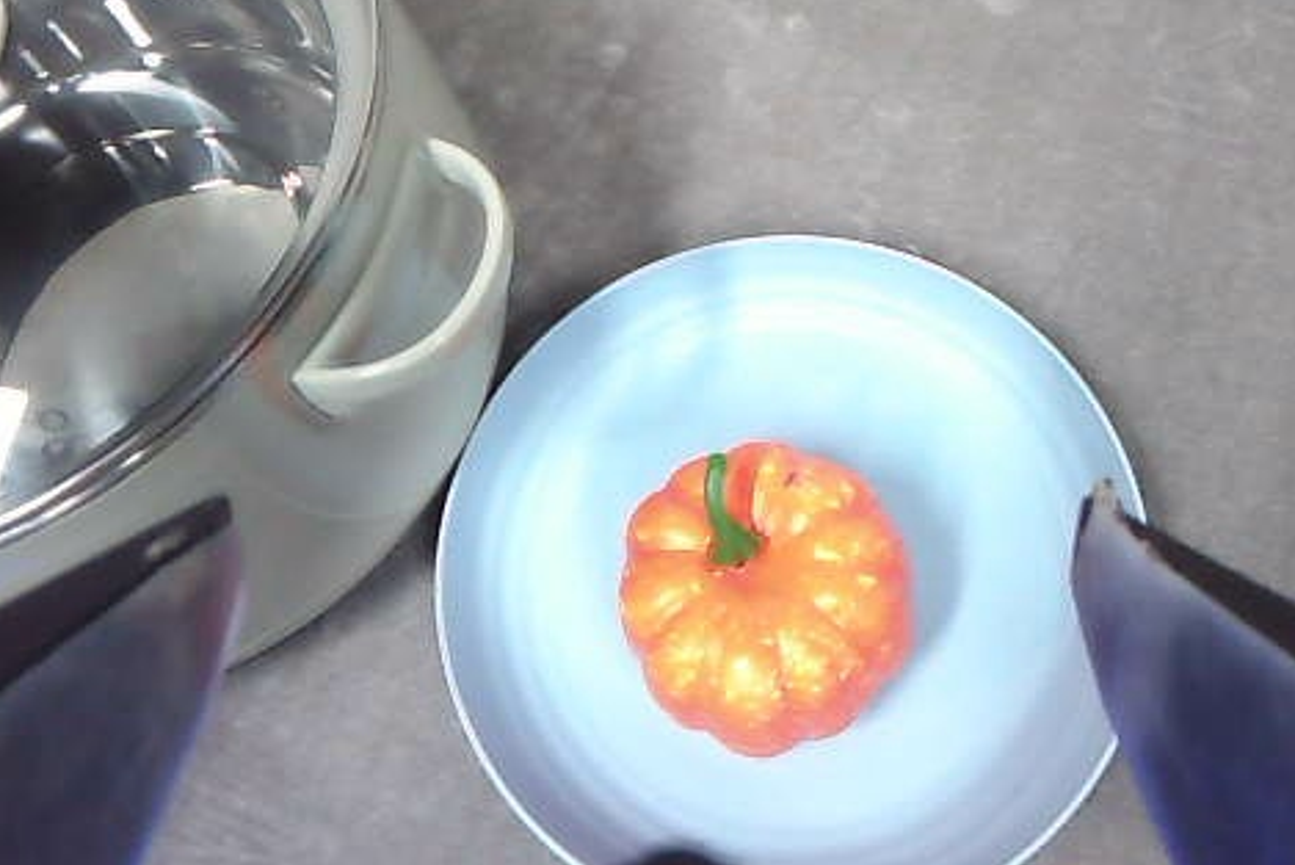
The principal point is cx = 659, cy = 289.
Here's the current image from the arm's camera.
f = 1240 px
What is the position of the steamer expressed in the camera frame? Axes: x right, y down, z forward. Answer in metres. -0.065, 0.021, 0.288
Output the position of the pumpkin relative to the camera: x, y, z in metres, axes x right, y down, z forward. 0.026, 0.077, 0.315
